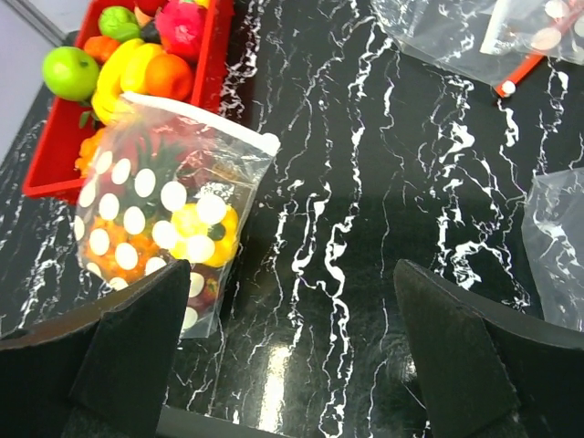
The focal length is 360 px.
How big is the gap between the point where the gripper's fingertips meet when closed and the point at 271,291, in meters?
0.283

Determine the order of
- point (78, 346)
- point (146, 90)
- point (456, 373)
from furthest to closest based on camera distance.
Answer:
point (146, 90) > point (456, 373) > point (78, 346)

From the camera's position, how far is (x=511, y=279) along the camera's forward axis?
348mm

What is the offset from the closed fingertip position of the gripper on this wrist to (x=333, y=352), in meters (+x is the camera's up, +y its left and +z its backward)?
(-0.117, -0.042, -0.227)

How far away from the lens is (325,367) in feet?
1.223

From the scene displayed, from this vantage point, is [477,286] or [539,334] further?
[477,286]

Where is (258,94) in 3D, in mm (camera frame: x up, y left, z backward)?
(200, 58, -556)

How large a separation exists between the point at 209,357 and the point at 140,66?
46.8cm

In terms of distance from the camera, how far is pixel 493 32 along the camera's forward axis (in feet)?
1.404

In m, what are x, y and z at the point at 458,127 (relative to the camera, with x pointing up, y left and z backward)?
(0.115, -0.196, -0.428)

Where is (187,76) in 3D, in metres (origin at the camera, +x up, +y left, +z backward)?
(0.234, 0.172, -0.566)

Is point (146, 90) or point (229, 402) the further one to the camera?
point (146, 90)

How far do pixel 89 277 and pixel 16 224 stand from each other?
8.99 inches

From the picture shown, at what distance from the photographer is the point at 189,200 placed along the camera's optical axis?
1.159 feet

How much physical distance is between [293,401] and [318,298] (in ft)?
0.360

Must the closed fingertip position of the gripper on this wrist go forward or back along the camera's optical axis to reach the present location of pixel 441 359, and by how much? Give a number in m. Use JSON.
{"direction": "back", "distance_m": 0.045}

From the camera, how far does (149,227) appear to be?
1.215 ft

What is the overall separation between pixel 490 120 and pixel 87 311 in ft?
1.494

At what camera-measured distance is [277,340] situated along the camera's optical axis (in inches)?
15.71

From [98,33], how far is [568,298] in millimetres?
841

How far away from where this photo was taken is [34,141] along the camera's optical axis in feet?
2.311

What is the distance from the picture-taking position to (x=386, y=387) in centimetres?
34.7

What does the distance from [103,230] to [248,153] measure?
7.50 inches

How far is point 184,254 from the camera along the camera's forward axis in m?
0.365

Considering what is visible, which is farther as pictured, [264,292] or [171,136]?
[264,292]

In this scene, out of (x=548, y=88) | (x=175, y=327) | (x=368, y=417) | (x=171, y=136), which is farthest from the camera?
(x=548, y=88)

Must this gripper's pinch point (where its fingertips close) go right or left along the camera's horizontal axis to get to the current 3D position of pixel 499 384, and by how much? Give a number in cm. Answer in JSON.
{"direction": "right", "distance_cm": 4.5}
